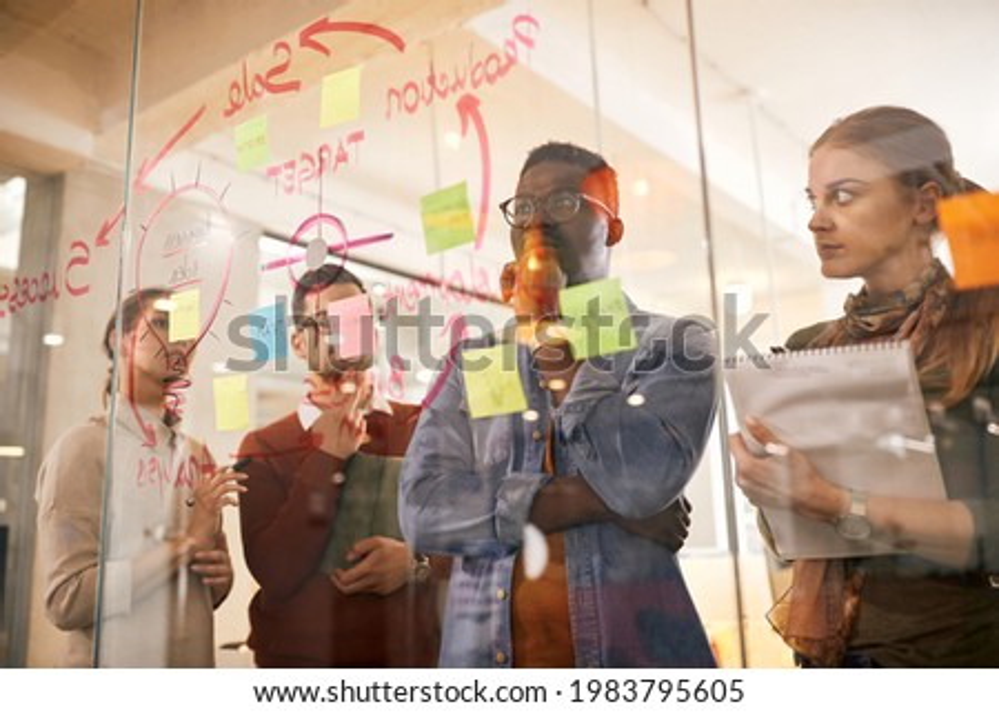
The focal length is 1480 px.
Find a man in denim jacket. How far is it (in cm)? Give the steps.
Location: (564, 458)
Edge pixels: (560, 663), (578, 147)
Span in the image = √((578 - 560)² + (663 - 147)²) = 516 px
Actual span ≈ 70.4 cm
Depth = focal length × actual span / span in the image = 1480 × 70.4 / 516 = 201.9 cm
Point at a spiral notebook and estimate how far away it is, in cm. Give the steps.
Location: (842, 432)
Edge pixels: (800, 352), (897, 549)
Span in the image = √((897 - 800)² + (549 - 352)²) = 220 px
Actual span ≈ 27.9 cm
Depth = focal length × actual span / span in the image = 1480 × 27.9 / 220 = 187.7 cm
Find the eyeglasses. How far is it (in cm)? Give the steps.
Location: (547, 205)
Edge pixels: (500, 209), (602, 203)
Span in the image = √((602 - 500)² + (209 - 203)²) = 102 px
Actual span ≈ 14.4 cm
Depth = focal length × actual span / span in the image = 1480 × 14.4 / 102 = 208.9 cm
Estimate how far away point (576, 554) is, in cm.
199.2
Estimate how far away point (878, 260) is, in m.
1.87
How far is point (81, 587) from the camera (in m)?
2.43
